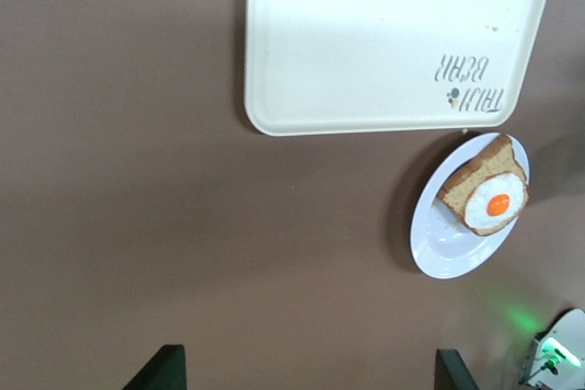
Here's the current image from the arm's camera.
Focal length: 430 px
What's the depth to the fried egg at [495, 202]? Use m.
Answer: Maybe 0.582 metres.
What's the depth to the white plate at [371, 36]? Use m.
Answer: Maybe 0.431 metres.
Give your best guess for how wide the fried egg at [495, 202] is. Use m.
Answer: That'd be about 0.102 metres.
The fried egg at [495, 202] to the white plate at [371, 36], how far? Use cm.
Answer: 28.8 centimetres
